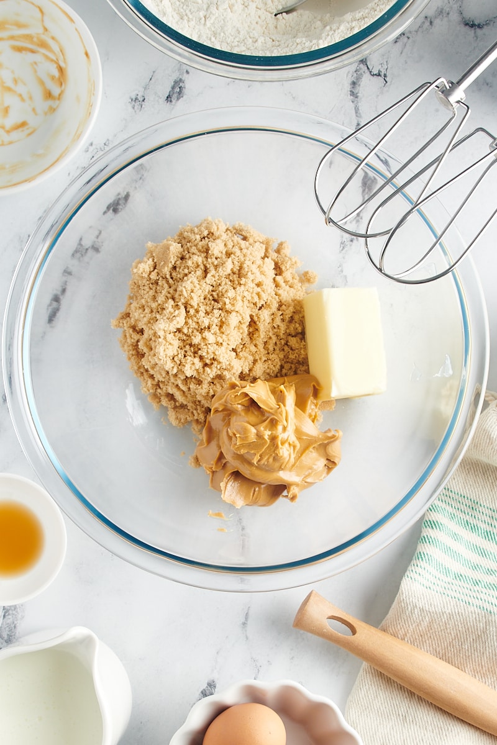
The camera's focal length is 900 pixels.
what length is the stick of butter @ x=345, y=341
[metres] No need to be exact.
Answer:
About 0.06m
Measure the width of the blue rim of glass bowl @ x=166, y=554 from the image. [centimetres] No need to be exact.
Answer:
About 26cm
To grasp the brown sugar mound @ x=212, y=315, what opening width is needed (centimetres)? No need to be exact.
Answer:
About 11cm
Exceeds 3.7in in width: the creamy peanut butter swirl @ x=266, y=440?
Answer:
No
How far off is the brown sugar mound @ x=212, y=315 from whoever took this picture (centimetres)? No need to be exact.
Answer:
About 50cm
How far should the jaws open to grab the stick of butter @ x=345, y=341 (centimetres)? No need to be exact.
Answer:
About 4cm
